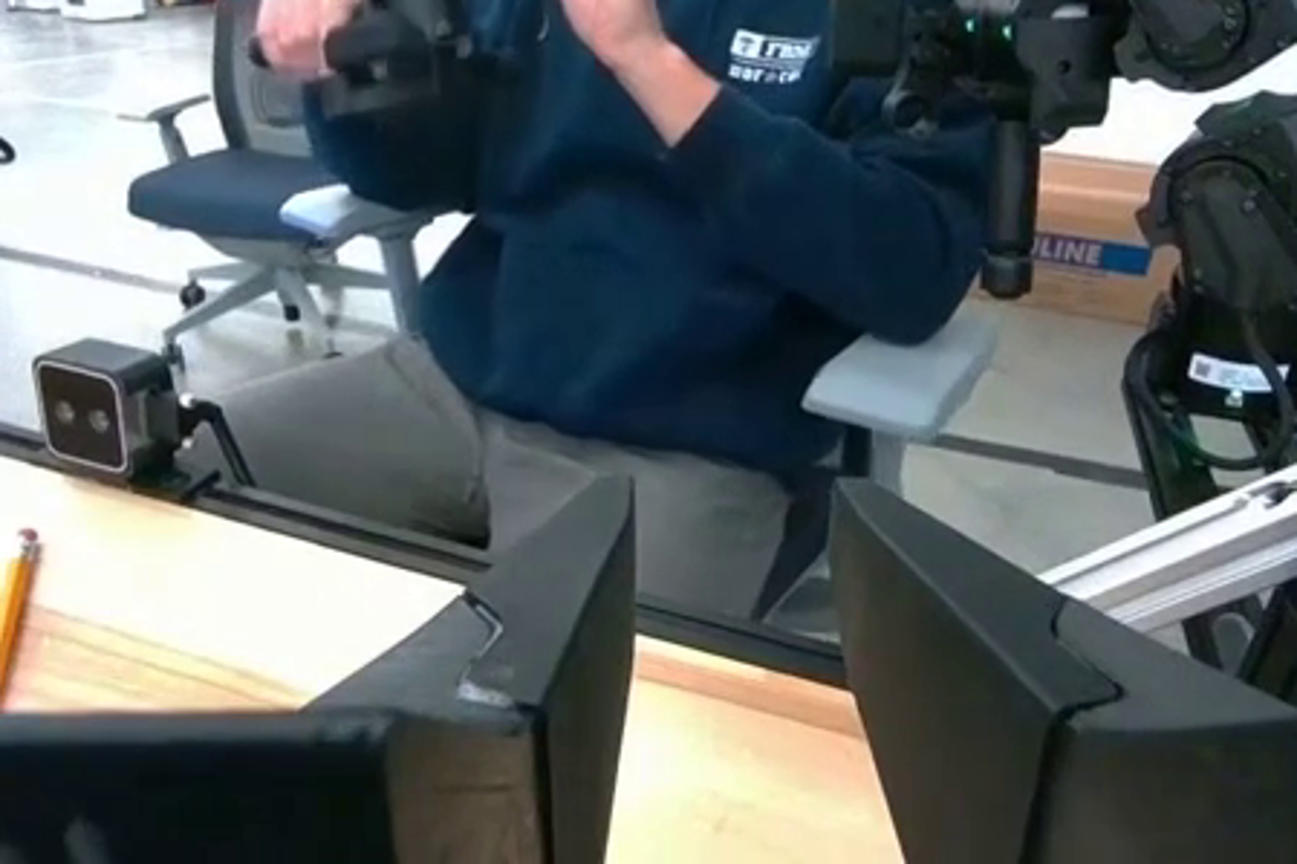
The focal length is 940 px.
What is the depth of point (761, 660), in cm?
34.1
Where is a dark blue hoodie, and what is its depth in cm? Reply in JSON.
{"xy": [657, 281], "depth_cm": 58.4}
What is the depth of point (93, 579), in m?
0.376
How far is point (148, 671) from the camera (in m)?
0.338
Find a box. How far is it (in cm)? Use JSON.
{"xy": [1099, 273], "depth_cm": 215.4}
